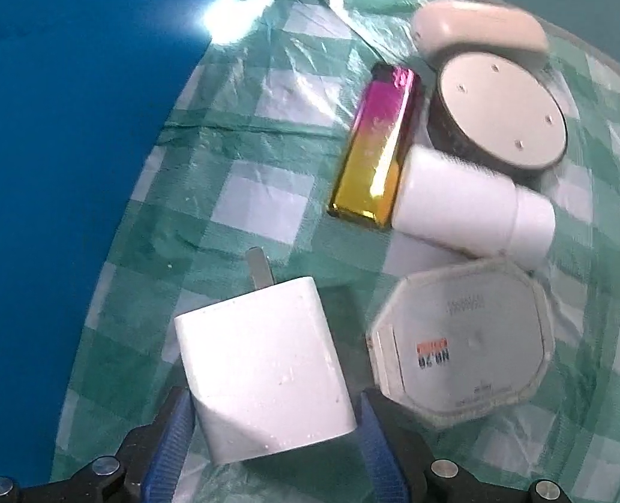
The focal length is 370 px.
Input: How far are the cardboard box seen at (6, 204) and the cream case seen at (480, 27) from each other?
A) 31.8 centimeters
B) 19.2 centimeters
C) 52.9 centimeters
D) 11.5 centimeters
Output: B)
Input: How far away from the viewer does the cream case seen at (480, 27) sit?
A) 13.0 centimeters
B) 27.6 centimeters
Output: A)
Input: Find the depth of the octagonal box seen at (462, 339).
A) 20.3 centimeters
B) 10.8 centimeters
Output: B)
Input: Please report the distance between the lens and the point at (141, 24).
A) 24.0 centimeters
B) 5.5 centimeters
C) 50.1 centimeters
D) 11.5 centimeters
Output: D)
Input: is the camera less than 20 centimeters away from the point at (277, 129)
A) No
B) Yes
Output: B)
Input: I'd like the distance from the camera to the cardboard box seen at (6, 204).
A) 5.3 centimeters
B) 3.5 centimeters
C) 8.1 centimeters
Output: C)
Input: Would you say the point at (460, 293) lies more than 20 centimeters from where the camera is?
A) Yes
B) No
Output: B)
